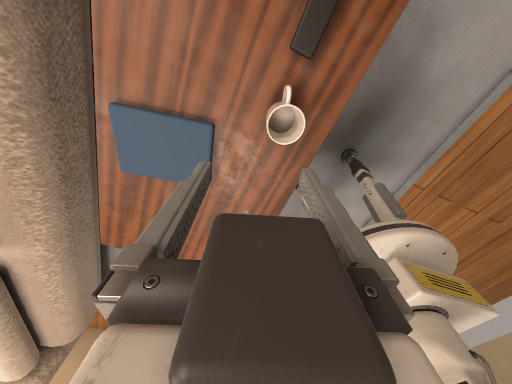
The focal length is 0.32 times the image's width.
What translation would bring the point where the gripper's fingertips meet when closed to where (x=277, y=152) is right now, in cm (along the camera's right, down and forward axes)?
(6.5, -10.3, 38.9)

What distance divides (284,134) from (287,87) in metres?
0.12

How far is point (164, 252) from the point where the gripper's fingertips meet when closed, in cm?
10.7

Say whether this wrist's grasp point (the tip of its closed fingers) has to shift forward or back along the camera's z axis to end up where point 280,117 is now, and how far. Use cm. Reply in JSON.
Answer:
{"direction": "forward", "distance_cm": 33.1}

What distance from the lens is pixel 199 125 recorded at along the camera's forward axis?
0.49 meters

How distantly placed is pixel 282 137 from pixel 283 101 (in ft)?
0.29

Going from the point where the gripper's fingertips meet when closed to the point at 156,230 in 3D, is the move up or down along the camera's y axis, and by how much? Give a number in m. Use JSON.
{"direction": "down", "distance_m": 0.035}

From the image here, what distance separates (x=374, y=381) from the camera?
0.02 m

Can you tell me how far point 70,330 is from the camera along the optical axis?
1.17 meters

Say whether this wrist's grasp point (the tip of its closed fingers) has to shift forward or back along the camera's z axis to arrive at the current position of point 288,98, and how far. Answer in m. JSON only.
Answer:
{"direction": "forward", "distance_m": 0.237}

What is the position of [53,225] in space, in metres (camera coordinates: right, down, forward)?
(-0.813, 0.134, 0.732)

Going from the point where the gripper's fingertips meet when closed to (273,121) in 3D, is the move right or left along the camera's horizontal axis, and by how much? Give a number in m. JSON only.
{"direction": "right", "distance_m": 0.048}

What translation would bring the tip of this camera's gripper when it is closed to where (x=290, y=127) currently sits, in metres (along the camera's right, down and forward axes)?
(0.096, -0.164, 0.345)

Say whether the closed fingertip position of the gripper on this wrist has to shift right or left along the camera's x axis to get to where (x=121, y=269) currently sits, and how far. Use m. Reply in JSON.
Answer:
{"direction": "left", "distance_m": 0.049}

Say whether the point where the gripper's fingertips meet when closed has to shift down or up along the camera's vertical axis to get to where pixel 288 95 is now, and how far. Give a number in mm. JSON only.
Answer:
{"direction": "up", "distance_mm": 195}

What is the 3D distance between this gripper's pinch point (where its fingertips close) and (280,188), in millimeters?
463

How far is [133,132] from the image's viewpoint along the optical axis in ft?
1.62

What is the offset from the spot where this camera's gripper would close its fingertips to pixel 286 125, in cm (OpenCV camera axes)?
(8.5, -16.9, 34.2)

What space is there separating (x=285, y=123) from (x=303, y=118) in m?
0.10

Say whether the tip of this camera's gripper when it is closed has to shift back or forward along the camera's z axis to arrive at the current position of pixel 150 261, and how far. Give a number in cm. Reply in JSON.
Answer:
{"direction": "back", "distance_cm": 10.7}
